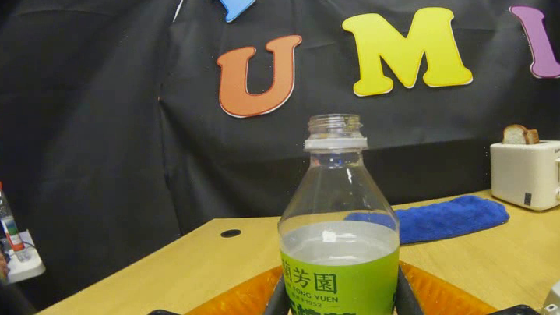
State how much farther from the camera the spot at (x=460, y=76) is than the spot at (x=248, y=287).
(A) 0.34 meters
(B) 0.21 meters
A
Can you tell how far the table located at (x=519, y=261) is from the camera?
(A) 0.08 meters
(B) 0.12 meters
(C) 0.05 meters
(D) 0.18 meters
D
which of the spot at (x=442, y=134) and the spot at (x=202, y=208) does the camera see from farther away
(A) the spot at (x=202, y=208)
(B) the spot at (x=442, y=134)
A
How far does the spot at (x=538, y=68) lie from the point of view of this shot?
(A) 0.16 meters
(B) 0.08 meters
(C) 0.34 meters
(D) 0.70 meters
C
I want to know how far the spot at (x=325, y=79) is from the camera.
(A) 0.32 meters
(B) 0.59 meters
B
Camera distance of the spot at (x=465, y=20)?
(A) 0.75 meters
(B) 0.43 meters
B
